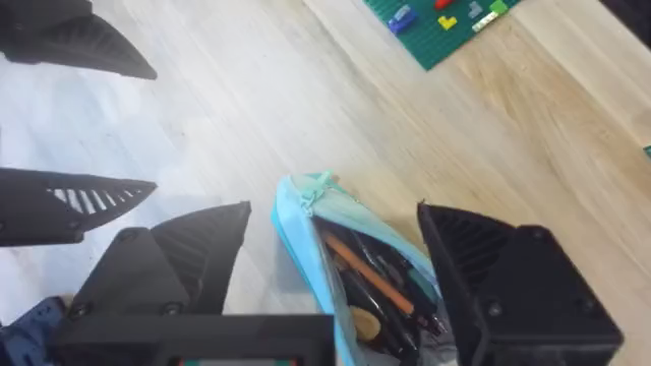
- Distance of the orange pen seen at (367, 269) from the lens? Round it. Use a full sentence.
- Relative to the camera, the orange pen seen at (367, 269) sits at a depth of 35cm.
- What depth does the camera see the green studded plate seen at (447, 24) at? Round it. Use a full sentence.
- From where the picture was taken, the green studded plate seen at (447, 24) is about 43cm away.
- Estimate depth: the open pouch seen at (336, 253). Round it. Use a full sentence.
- The distance from the camera to the open pouch seen at (336, 253) comes out to 36cm.
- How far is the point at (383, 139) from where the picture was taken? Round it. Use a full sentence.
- The camera is separated from the point at (383, 139) by 42cm.
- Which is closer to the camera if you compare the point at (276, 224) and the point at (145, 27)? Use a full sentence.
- Looking at the point at (276, 224) and the point at (145, 27), what sits nearer the lens is the point at (276, 224).
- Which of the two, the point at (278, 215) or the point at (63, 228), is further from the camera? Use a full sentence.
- When the point at (278, 215) and the point at (63, 228) are compared by camera distance, the farther is the point at (278, 215).
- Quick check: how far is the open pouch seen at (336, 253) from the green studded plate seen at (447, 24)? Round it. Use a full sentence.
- A straight line from the open pouch seen at (336, 253) to the green studded plate seen at (447, 24) would be 29cm long.
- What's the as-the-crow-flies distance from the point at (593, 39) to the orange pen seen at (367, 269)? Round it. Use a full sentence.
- The distance of the point at (593, 39) from the orange pen seen at (367, 269) is about 37cm.
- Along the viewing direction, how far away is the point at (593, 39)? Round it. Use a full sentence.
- The camera depth at the point at (593, 39) is 42cm.
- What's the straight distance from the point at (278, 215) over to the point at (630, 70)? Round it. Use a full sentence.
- The straight-line distance between the point at (278, 215) and the point at (630, 70) is 42cm.
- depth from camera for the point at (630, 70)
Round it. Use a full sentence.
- Relative to the camera, the point at (630, 70) sits at a depth of 41cm.
